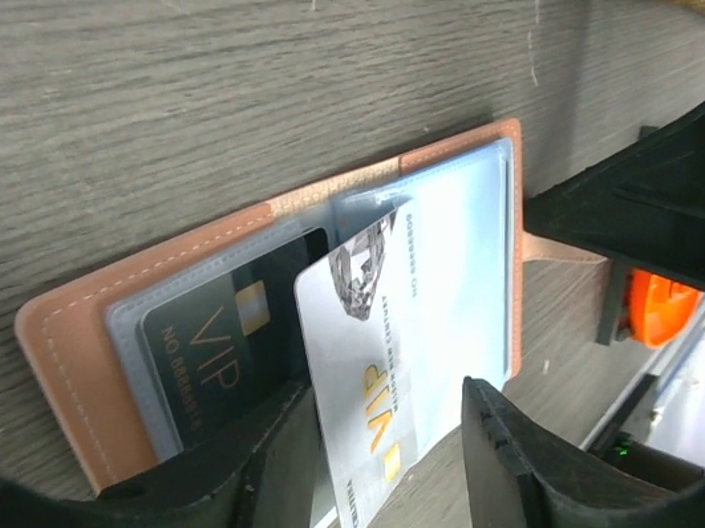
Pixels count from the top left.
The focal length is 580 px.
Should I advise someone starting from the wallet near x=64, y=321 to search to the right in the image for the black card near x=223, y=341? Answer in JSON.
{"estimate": "yes"}
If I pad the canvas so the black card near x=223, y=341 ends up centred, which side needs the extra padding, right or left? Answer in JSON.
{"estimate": "left"}
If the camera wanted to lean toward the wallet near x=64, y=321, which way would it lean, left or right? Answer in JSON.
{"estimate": "left"}
